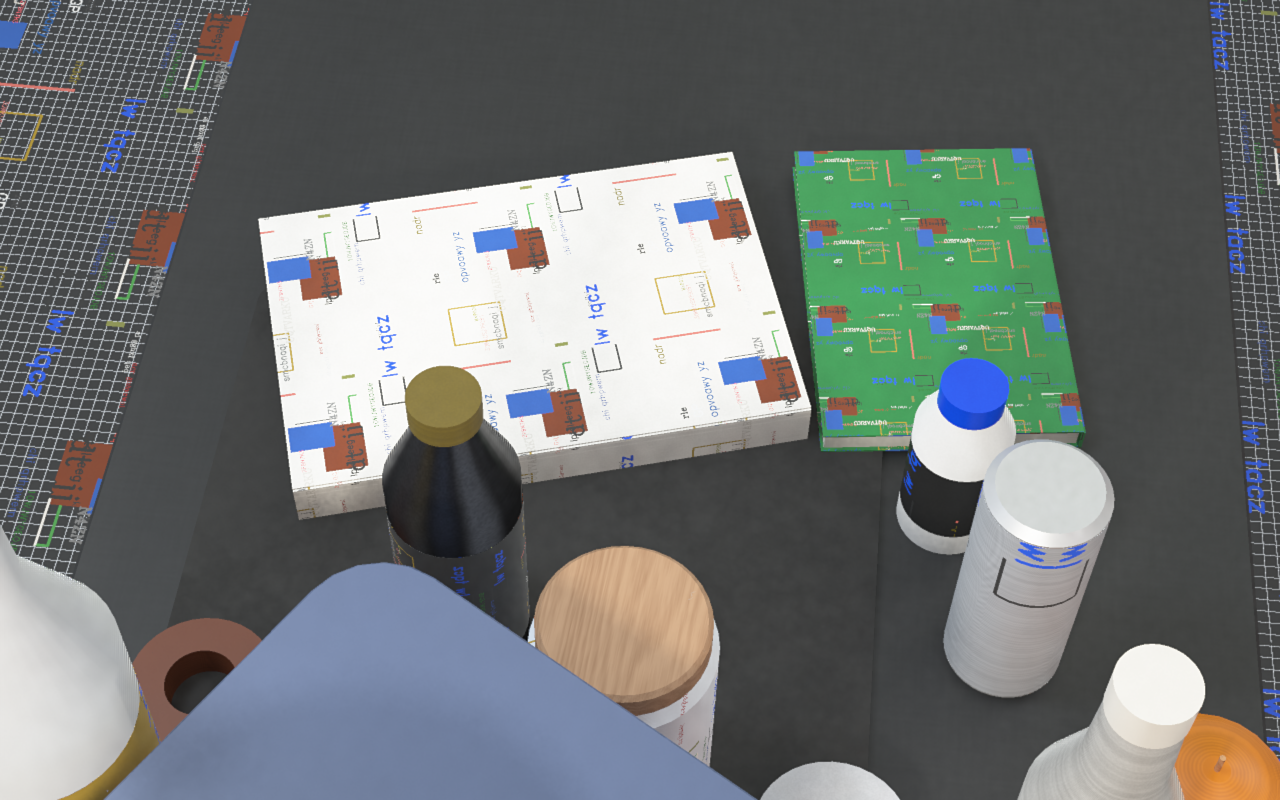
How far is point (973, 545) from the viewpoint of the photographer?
87.9 cm

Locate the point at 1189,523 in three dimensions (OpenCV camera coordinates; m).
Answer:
(0.262, 0.059, 1.000)

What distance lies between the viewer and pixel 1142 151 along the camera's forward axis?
44.98 inches

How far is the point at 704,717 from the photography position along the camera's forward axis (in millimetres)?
819

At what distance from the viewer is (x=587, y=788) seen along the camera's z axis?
0.723 meters

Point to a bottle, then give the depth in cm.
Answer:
(953,454), 92.9 cm

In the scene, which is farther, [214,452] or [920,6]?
[920,6]

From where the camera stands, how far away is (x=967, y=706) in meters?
0.941

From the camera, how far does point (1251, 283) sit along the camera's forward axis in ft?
7.363

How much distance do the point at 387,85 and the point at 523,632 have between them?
371 millimetres

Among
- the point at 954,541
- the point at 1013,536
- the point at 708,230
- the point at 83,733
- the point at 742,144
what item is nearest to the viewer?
the point at 83,733

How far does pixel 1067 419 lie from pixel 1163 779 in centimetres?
32.4

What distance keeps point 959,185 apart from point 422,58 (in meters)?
0.310

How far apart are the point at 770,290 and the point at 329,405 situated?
8.88 inches

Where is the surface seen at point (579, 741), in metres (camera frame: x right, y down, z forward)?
(-0.021, 0.120, 0.733)

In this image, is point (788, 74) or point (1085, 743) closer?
point (1085, 743)

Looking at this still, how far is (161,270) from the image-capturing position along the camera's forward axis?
2236 mm

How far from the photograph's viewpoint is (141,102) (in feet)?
7.811
